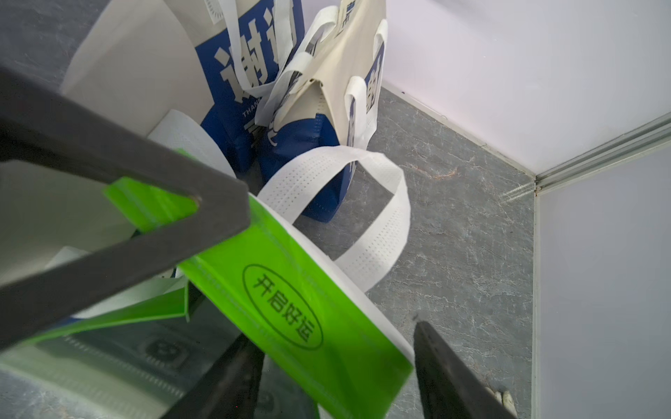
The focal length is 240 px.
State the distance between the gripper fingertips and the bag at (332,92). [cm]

15.3

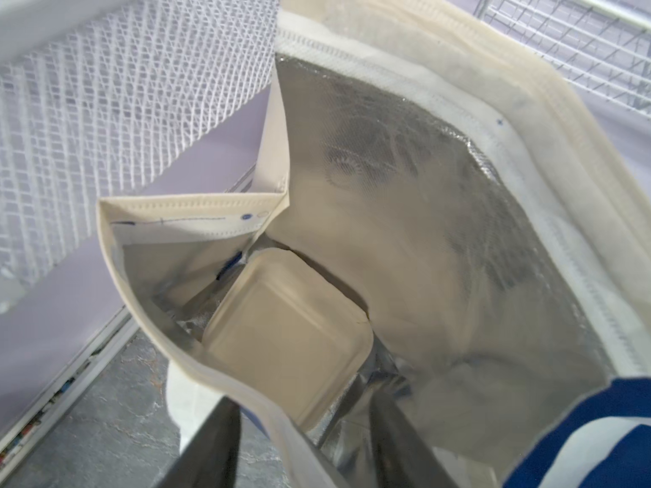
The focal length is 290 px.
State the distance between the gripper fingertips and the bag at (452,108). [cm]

12.4

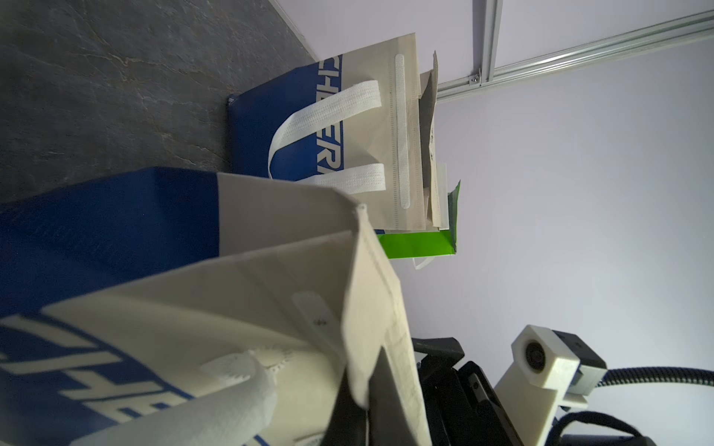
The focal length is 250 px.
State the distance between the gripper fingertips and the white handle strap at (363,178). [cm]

18.0

